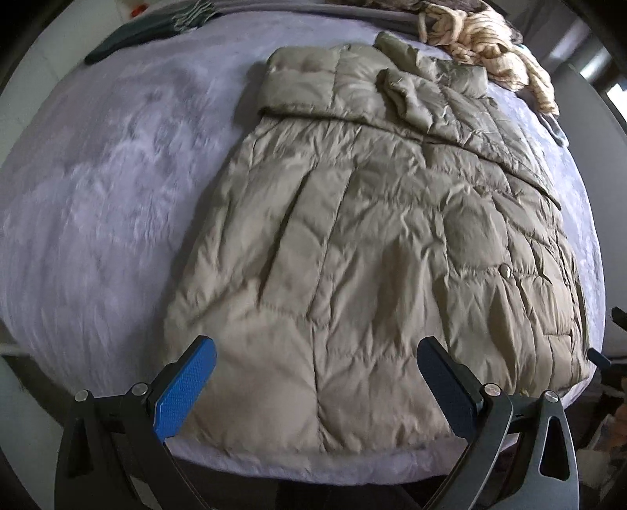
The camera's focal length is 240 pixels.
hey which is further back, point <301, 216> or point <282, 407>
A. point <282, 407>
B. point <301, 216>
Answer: B. point <301, 216>
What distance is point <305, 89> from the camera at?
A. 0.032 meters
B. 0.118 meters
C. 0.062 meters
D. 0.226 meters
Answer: D. 0.226 meters
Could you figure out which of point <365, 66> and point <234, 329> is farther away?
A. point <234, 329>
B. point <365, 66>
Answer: B. point <365, 66>
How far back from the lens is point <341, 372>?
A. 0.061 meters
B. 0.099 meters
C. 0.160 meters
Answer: C. 0.160 meters
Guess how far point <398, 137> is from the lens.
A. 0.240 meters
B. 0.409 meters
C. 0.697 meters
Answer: A. 0.240 meters
